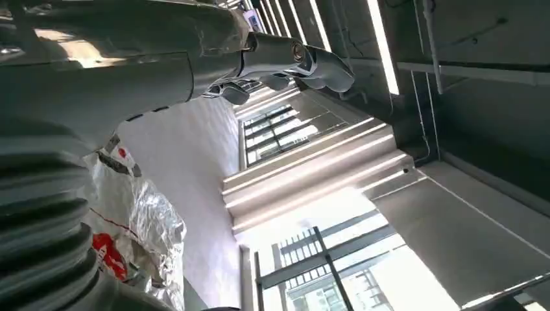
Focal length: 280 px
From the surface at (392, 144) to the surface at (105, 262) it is 3.8 metres.
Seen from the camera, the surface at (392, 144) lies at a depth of 3.8 metres.
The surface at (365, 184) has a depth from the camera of 3.6 metres.
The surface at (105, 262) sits 0.3 metres from the camera.
